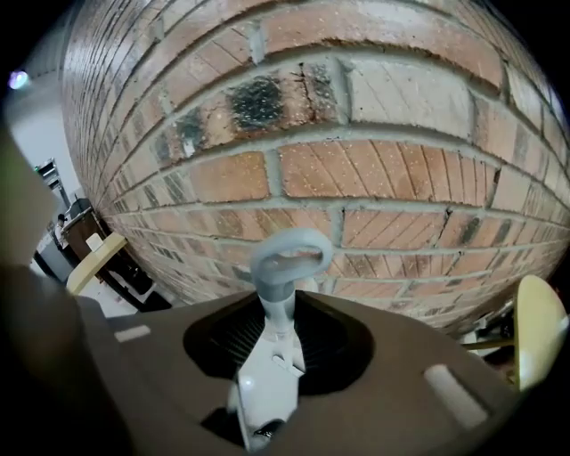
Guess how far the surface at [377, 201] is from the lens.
About 106 millimeters.
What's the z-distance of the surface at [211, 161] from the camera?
About 126 millimeters.
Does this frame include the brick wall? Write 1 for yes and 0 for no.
1
